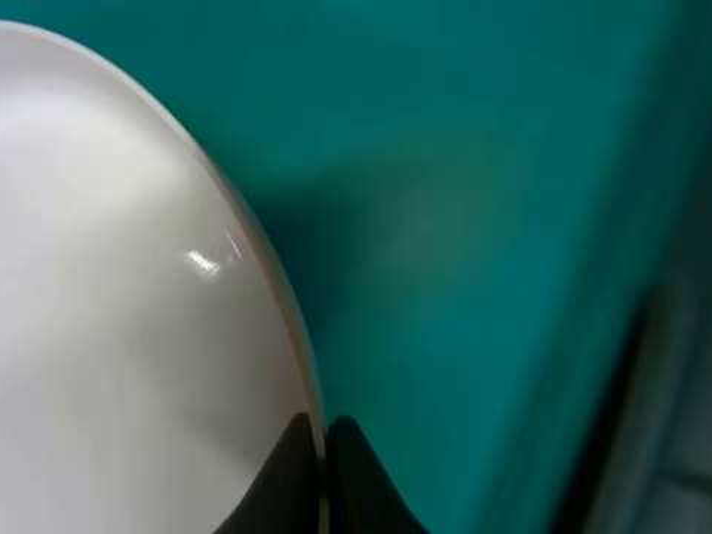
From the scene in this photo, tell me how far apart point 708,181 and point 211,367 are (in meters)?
0.180

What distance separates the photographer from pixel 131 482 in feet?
0.404

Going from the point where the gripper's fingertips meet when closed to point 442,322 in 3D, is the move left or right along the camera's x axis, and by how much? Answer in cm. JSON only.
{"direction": "right", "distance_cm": 3.8}

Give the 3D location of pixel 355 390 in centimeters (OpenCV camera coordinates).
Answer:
(-0.1, 4.5, 17.5)

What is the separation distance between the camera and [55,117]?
4.84 inches

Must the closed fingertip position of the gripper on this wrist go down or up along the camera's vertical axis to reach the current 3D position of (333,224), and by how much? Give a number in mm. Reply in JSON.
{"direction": "up", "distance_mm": 50}

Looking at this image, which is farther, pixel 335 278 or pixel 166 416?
pixel 335 278

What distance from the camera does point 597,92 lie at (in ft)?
0.578

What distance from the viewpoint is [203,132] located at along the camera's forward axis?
17.1 centimetres

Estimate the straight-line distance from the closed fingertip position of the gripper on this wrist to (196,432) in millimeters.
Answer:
42

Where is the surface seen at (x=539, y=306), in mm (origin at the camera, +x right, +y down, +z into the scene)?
(65, 14, 177)

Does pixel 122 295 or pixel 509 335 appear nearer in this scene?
pixel 122 295

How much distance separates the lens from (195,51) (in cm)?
17.0

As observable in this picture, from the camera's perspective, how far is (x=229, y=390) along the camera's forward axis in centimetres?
11.5

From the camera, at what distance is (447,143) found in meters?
0.175

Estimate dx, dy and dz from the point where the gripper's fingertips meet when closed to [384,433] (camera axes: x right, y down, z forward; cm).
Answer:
(1.7, 2.6, 8.1)

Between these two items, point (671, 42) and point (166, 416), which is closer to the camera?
point (166, 416)

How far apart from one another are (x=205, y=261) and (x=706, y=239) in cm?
17.2

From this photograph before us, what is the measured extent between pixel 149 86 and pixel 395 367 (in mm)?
136

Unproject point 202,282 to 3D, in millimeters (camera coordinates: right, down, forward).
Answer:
(-38, 4, 116)

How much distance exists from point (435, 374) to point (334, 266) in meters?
0.053

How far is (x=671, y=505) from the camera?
17.9 cm

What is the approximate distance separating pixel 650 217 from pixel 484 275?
0.062 meters

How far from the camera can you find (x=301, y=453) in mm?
75

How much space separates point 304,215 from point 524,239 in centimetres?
7.9
